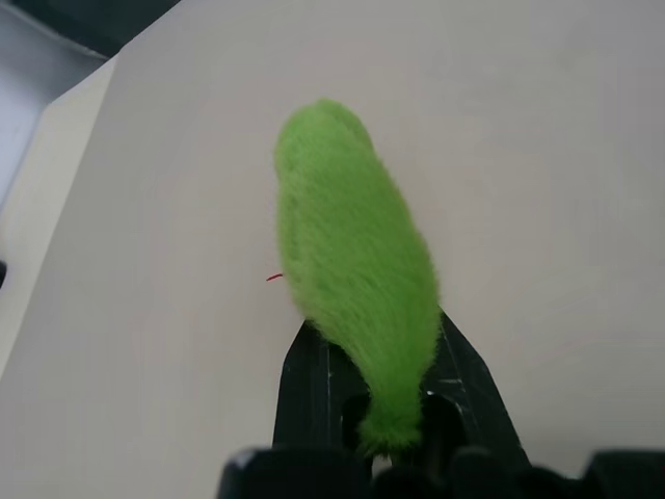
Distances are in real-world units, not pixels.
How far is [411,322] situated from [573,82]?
0.159m

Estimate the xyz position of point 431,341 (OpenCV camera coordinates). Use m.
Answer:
(0.016, 0.014, 0.064)

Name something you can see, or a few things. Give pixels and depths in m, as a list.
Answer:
- fuzzy green ball (353,260): 0.067 m

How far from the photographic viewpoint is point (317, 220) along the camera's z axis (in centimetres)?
7.2

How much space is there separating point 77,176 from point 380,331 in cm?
57.4

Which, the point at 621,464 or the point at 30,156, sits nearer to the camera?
the point at 621,464

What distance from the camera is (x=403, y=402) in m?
0.060

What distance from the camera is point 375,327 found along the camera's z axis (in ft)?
0.207

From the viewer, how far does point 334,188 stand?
75 mm

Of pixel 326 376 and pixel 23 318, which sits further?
pixel 23 318

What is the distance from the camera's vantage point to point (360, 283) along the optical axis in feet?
0.214

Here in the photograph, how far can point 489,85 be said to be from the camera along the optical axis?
19.3 cm

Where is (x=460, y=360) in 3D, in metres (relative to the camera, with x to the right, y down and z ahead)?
(0.020, 0.017, 0.063)

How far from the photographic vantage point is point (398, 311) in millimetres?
64

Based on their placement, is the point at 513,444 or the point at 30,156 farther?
the point at 30,156

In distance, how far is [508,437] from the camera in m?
0.058

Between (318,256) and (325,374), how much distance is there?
19mm
